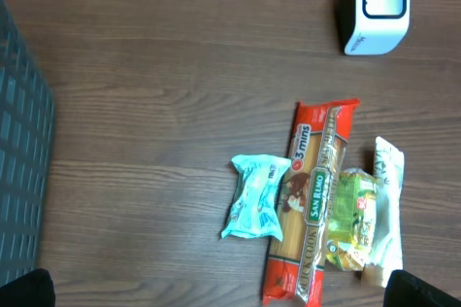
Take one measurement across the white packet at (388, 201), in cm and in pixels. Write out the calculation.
Real size: about 20.4 cm
Edges: (380, 285), (394, 146)
Size in pixels = sqrt((394 - 380)^2 + (285 - 146)^2) = 140 px
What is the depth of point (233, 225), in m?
0.423
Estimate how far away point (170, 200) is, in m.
0.451
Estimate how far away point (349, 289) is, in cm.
44.9
